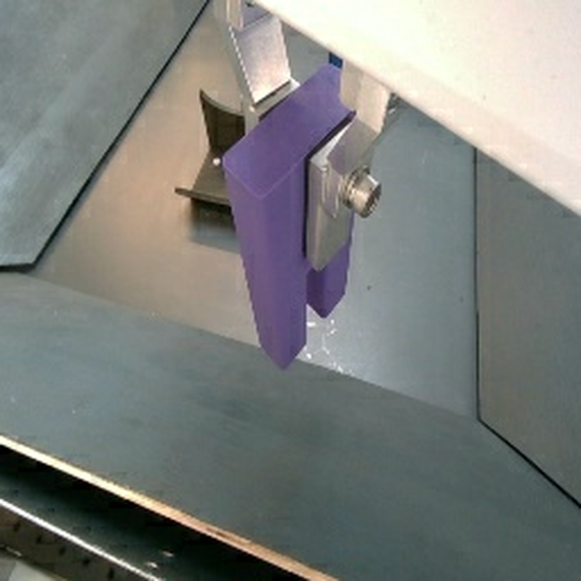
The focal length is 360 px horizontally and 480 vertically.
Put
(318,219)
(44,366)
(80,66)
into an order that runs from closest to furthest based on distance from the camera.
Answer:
(318,219), (44,366), (80,66)

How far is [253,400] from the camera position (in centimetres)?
28.2

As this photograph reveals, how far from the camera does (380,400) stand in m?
0.33

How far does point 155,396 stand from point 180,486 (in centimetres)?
8.2

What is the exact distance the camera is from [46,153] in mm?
474

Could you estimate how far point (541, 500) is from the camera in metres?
0.25

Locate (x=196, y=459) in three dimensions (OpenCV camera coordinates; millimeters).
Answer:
(-53, 77, 213)

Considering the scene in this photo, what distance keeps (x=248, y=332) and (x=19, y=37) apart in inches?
17.33

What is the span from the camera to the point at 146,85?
0.59 metres

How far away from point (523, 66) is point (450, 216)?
0.44 meters

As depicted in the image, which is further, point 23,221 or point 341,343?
point 23,221

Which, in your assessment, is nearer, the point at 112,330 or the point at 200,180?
the point at 112,330

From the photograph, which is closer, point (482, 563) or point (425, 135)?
point (482, 563)

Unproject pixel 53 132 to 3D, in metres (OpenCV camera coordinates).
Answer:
(-0.318, -0.163, 0.484)

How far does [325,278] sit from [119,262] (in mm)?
353

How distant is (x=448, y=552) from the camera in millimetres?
190

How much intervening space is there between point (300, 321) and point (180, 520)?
0.10 m

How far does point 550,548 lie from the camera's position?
210mm

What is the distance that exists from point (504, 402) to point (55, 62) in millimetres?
643

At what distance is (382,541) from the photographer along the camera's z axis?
189mm

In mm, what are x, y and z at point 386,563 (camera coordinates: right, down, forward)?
(52, 103, 177)

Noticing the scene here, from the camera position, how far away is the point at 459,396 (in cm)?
35.2

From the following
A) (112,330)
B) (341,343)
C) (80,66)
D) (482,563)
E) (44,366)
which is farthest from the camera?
(80,66)
